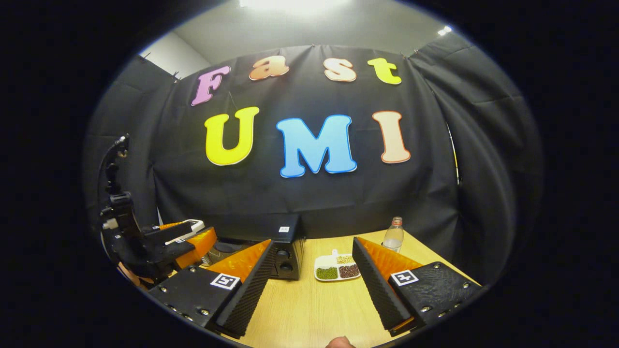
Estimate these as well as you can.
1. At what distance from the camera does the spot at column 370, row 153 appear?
Roughly 67.0 cm.
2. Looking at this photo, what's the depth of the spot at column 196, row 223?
Roughly 52.3 cm.
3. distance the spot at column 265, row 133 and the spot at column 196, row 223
Roughly 57.5 cm.
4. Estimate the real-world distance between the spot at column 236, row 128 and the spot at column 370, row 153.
Roughly 66.7 cm.
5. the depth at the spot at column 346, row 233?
Roughly 69.0 cm.
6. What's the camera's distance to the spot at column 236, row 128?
Roughly 67.9 cm.
